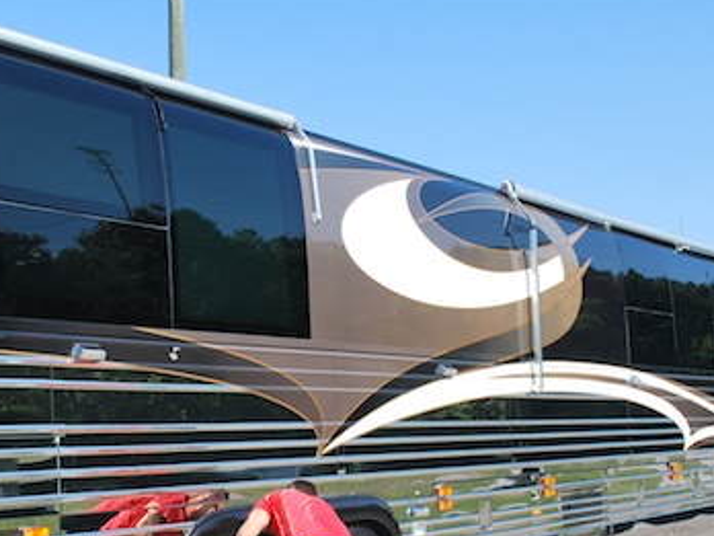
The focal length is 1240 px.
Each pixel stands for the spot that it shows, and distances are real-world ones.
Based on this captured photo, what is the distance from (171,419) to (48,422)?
857 mm

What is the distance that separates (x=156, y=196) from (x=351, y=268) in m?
1.95

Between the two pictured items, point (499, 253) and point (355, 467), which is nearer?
point (355, 467)

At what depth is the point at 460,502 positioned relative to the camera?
915 cm

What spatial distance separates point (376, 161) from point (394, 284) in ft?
2.97

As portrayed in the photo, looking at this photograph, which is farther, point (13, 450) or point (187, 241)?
point (187, 241)

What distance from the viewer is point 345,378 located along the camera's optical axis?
26.6 ft

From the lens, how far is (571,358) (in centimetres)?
1114

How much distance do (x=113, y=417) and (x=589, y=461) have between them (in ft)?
20.2

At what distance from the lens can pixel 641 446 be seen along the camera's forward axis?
12.4 metres

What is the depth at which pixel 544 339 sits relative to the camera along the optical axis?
10695 mm

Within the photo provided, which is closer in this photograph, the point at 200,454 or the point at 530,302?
the point at 200,454

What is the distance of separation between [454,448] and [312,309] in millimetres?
1979

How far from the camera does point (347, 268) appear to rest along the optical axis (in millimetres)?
8303

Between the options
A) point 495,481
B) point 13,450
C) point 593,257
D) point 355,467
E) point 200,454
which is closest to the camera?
point 13,450

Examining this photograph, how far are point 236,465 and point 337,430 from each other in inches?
42.2

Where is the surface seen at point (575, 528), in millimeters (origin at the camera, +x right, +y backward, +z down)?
(1938, -10911, 2310)

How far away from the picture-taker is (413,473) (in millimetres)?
8665

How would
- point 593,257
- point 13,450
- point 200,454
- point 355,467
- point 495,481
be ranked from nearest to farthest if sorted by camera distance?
point 13,450
point 200,454
point 355,467
point 495,481
point 593,257

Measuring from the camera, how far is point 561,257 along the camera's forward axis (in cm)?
1128

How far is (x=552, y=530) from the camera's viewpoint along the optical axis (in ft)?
34.4

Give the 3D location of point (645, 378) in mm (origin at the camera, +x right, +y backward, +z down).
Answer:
(2936, -12618, 1131)

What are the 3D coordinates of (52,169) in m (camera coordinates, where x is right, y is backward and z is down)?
(-1.50, -6.19, -0.48)
